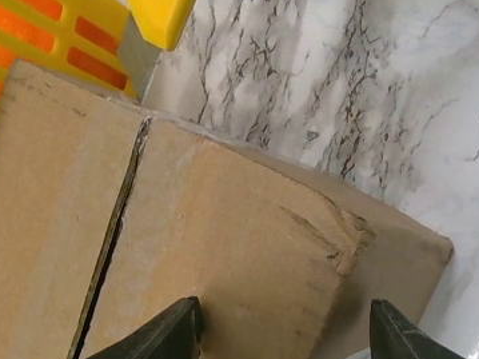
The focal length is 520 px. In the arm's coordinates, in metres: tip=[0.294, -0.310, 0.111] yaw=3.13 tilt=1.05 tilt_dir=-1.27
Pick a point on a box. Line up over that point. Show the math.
Box: pixel (144, 212)
Spot straight below the gripper: (284, 312)
Error right in the image ≈ -0.043 m
Error up in the image ≈ 0.030 m
Image right, in the arm's axes = (cos(yaw), sin(yaw)) = (cos(3.13), sin(3.13)) = (-1.000, 0.012)
Image up, in the arm's axes = (-sin(yaw), cos(yaw)) = (-0.012, -1.000)
Move = error right × image right + error up × image up = -0.043 × (-1.000, 0.012) + 0.030 × (-0.012, -1.000) = (0.043, -0.031) m
New position = tip + move = (0.294, -0.310) + (0.043, -0.031) = (0.337, -0.341) m
Distance to move = √(0.043² + (-0.031)²) = 0.053 m
Lined up to begin with (within 0.02 m)? 0.053 ≥ 0.02, so no
